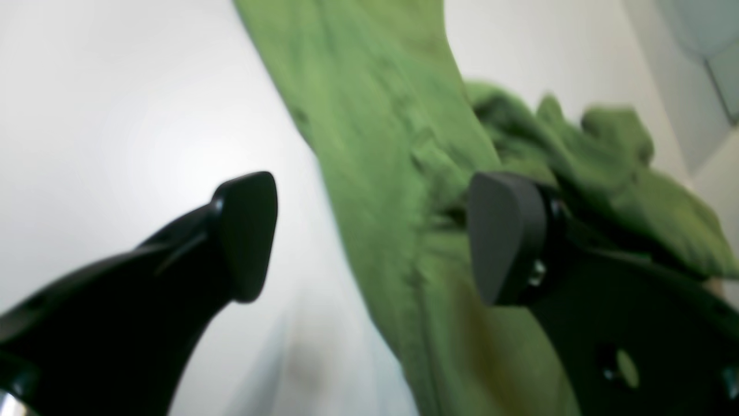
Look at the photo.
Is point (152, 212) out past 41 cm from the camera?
nope
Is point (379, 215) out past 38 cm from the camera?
nope
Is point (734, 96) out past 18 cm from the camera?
yep
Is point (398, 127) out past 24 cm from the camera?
nope
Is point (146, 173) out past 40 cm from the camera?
nope
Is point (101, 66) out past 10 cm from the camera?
yep
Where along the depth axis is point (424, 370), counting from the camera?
16.4 cm, roughly.
